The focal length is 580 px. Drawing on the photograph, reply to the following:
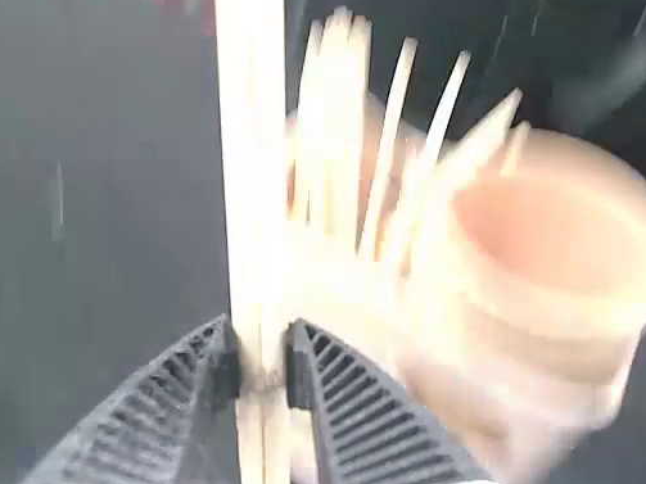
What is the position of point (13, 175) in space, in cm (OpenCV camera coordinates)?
(-21.6, -4.7, 40.4)

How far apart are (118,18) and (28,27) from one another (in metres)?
0.081

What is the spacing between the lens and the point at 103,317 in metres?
0.341

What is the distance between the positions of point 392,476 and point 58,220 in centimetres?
35.2

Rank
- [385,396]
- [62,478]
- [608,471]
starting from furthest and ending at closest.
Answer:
[608,471] → [385,396] → [62,478]

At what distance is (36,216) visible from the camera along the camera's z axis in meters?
0.382

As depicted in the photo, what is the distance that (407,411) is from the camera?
0.326 ft

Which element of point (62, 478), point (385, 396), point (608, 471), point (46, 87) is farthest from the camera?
point (46, 87)

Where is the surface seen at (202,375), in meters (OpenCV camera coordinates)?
(-0.022, 0.025, 0.106)

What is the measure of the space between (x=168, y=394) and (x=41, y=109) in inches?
16.97

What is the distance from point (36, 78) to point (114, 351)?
0.934 ft

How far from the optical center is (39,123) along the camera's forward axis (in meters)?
0.448

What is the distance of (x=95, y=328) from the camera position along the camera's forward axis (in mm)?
337

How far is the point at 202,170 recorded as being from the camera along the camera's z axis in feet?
1.421

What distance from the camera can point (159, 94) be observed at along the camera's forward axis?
49.3cm

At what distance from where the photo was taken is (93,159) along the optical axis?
42.4cm

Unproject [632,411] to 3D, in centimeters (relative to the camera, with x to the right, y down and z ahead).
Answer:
(18.5, 10.1, 35.0)

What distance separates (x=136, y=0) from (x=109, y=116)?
0.192m

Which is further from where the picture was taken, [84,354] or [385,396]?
[84,354]

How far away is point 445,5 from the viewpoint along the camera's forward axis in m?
0.736

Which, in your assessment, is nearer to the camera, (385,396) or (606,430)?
(385,396)

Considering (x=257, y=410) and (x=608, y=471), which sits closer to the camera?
(x=257, y=410)

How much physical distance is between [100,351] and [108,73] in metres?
0.280
